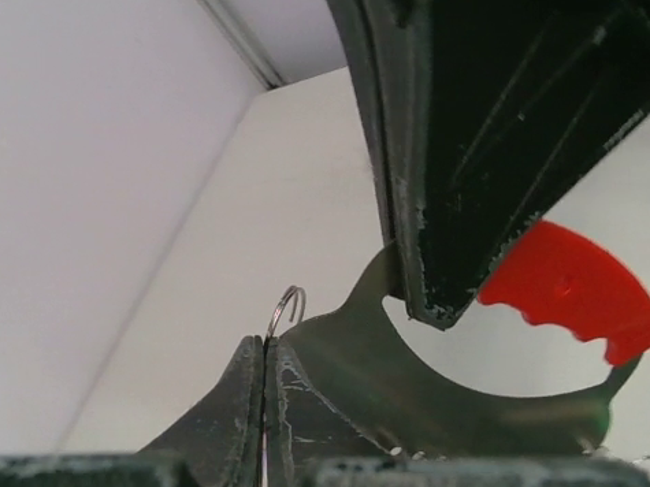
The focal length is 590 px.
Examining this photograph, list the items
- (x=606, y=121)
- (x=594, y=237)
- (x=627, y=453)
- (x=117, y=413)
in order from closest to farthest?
1. (x=606, y=121)
2. (x=627, y=453)
3. (x=594, y=237)
4. (x=117, y=413)

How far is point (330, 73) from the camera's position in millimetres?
935

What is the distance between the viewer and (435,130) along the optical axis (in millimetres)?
126

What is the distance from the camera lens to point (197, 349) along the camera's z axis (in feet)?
2.27

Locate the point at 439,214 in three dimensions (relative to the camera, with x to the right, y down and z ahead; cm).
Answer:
(2.6, -0.6, 13.7)

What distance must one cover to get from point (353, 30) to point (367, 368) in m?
0.08

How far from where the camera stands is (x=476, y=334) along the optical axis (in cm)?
50.5

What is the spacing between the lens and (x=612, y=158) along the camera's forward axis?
0.55 m

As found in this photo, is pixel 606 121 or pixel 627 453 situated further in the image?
pixel 627 453

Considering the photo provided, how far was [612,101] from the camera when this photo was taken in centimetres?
13.6

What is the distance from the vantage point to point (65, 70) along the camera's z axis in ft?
2.50

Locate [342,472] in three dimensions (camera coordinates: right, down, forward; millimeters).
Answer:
(1, 13, 33)

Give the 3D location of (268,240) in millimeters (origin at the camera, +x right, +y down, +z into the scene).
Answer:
(-73, -4, 749)

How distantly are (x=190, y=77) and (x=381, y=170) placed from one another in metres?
0.85

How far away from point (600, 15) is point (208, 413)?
4.18 inches

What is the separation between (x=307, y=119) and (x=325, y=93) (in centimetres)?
5.5

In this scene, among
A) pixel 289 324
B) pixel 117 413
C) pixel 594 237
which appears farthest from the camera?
pixel 117 413

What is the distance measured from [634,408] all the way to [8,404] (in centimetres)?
65.5

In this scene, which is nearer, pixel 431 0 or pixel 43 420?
pixel 431 0

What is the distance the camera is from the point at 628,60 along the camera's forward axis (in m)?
0.13

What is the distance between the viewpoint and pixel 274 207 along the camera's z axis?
791mm

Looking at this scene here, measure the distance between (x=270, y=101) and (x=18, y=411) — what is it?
0.61 metres

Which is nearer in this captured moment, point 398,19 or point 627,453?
point 398,19
